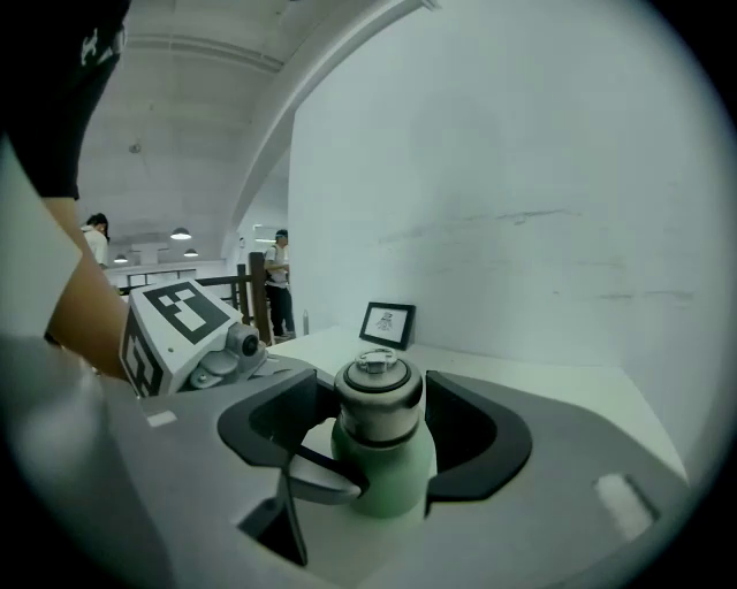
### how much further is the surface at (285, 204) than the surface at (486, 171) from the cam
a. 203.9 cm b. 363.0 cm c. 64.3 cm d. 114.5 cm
b

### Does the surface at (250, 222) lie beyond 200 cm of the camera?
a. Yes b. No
a

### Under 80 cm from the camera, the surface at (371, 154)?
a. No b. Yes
b

